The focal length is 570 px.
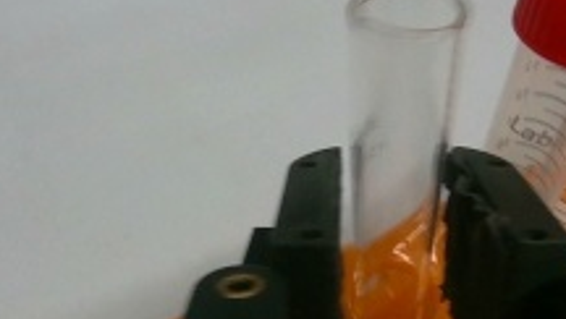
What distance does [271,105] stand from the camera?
0.225m

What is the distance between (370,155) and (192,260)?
11.0 cm

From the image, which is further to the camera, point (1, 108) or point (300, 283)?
point (1, 108)

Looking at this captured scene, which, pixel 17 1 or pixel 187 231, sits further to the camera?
pixel 17 1

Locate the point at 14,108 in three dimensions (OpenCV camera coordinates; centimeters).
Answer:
(-10.1, -1.9, 22.7)

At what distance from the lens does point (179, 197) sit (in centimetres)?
19.7

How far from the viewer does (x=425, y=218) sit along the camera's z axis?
0.089m

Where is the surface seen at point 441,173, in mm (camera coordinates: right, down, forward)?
(25, 2, 87)

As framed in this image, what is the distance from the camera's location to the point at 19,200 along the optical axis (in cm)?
19.9

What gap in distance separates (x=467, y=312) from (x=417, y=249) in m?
0.013

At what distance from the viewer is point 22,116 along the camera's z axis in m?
0.225

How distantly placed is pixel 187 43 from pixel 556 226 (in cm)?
20.3

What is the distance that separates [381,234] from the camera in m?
0.090

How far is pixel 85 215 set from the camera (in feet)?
0.636

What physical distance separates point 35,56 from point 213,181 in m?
0.103

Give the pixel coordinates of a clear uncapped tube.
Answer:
(404,48)

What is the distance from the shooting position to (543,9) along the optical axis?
7.0 centimetres

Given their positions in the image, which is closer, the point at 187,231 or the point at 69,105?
the point at 187,231
